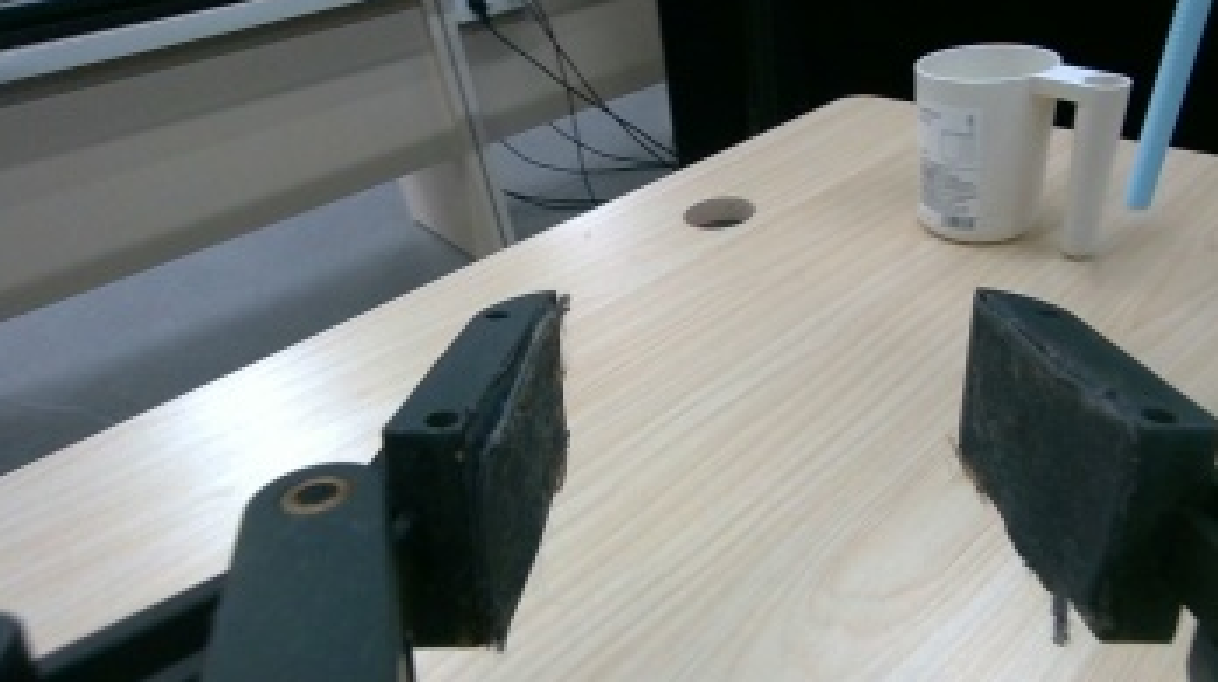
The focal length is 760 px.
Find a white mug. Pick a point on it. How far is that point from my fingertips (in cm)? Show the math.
Where the fingertips would meet: at (771, 341), depth ≈ 11.4 cm
White mug: at (992, 89), depth ≈ 38.6 cm
Ahead = object depth − fingertip depth = 38.6 − 11.4 = 27.2 cm
Right of the fingertips ≈ 13.6 cm
Down from the fingertips ≈ -11.0 cm
Total distance = √(ahead² + right² + down²) = √(27.2² + 13.6² + (-11.0)²) = 32.3 cm
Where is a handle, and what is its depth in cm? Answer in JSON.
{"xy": [1097, 89], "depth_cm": 36.0}
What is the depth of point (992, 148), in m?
0.402
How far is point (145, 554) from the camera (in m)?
0.308
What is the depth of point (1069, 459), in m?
0.080
